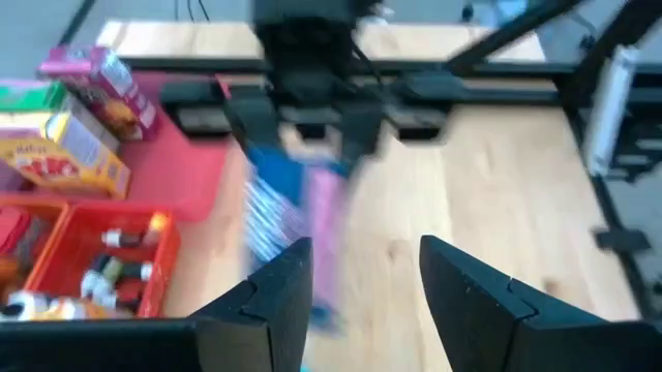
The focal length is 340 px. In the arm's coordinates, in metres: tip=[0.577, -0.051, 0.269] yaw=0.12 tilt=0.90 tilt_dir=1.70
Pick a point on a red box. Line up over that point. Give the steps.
Red box: at (95, 217)
Spot straight below the gripper: (345, 348)
Gap right in the image ~ -0.275 m
Gap up in the image ~ 0.124 m
Image right, in the arm's axes = (cos(yaw), sin(yaw)) = (cos(0.12), sin(0.12)) = (0.993, 0.120)
Image up, in the arm's axes = (-sin(yaw), cos(yaw)) = (-0.120, 0.993)
Move = gap right * image right + gap up * image up = -0.275 * (0.993, 0.120) + 0.124 * (-0.120, 0.993) = (-0.288, 0.090) m
Goal = tip + move = (0.577, -0.051) + (-0.288, 0.090) = (0.289, 0.039) m
Distance to move = sqrt((-0.288)**2 + 0.090**2) = 0.302 m
Lined up before moving (within 0.02 m)? 0.302 >= 0.02, so no
